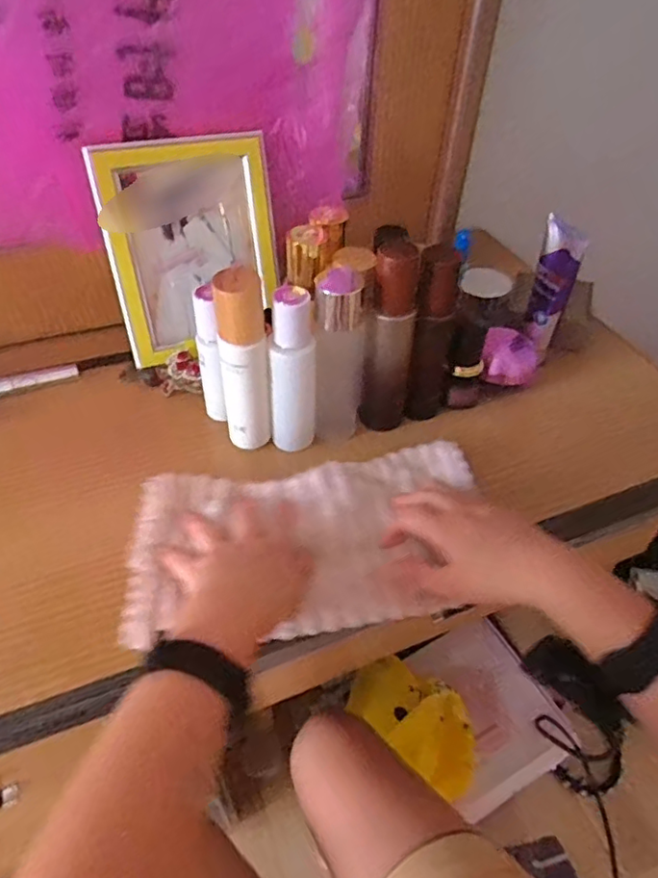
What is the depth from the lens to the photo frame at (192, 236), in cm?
61.5
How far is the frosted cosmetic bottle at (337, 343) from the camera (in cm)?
54.4
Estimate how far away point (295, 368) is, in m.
0.51
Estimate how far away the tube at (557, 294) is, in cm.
62.3
